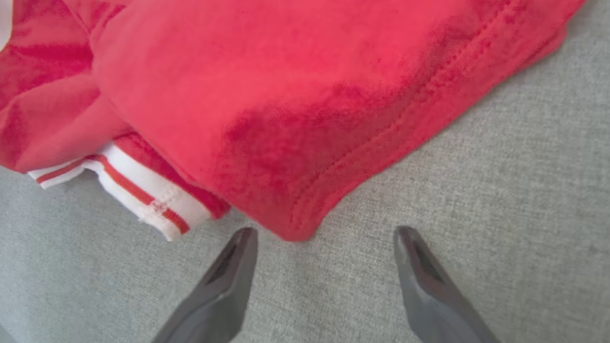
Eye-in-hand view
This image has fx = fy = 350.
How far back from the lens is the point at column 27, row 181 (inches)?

The range from the camera to the point at column 27, row 181 is 9.3 in.

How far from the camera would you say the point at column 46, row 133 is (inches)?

The distance from the camera to the point at column 46, row 133 is 6.8 in.

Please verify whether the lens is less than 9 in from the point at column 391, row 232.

Yes

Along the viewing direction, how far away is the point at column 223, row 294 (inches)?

In this image, the depth of the point at column 223, row 294 is roughly 3.1 in.

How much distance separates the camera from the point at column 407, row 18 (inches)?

Relative to the camera, the point at column 407, row 18 sits at a depth of 3.7 in.

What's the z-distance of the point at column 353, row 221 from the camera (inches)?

The point at column 353, row 221 has a depth from the camera of 4.5 in.

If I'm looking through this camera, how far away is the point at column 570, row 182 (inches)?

The distance between the camera and the point at column 570, row 182 comes out to 3.4 in.

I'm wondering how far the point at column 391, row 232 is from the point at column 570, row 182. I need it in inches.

Measured point to point, the point at column 570, row 182 and the point at column 391, row 232 are 2.0 in apart.

